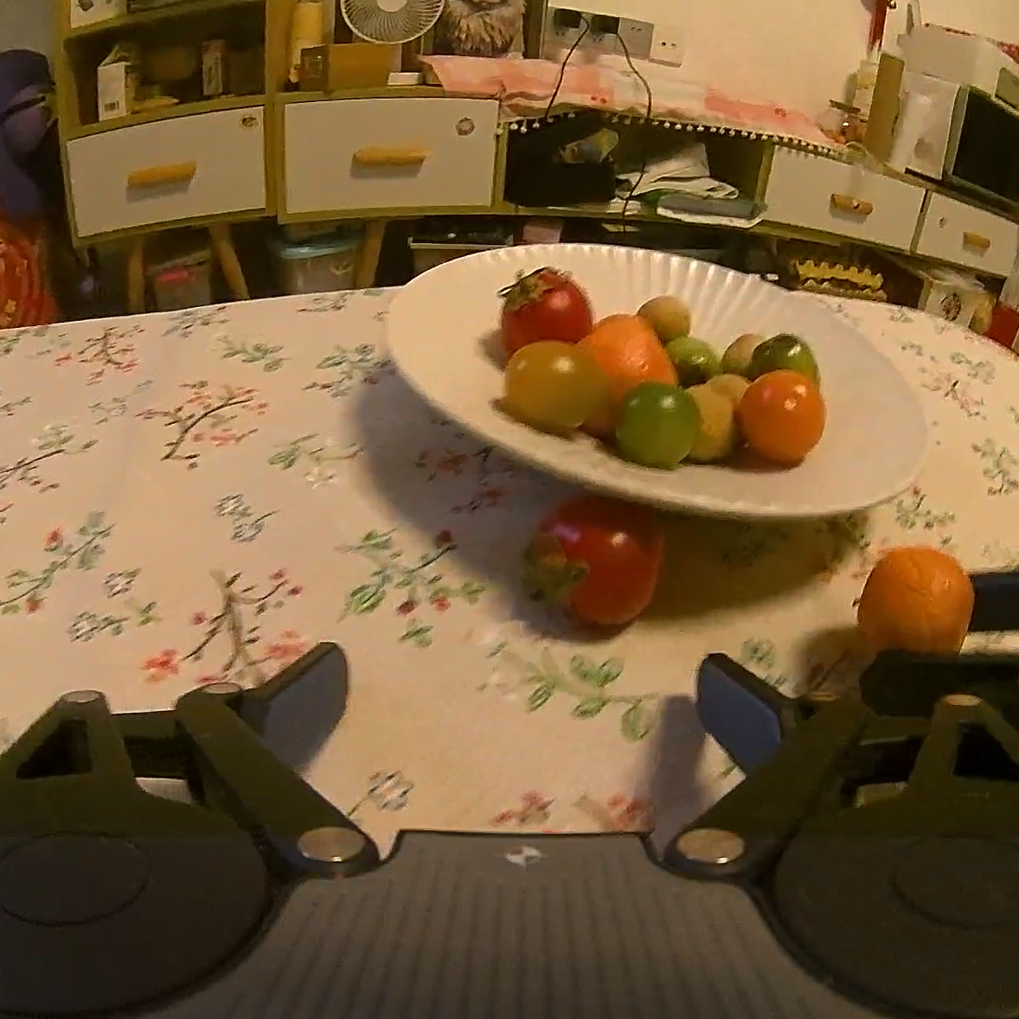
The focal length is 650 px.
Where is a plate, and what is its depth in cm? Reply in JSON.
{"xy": [871, 402], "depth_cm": 22.9}
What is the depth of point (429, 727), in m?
0.147
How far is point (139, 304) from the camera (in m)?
1.007
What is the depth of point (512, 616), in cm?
17.6
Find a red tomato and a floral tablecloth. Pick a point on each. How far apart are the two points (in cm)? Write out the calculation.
Red tomato: at (596, 560), depth ≈ 16.2 cm
Floral tablecloth: at (110, 471), depth ≈ 20.3 cm
Offset in the image plane ≈ 17.3 cm
Depth offset = 20.3 - 16.2 = 4.1 cm
Distance = sqrt(offset in the image plane^2 + depth offset^2) = sqrt(17.3^2 + 4.1^2) = 17.8 cm
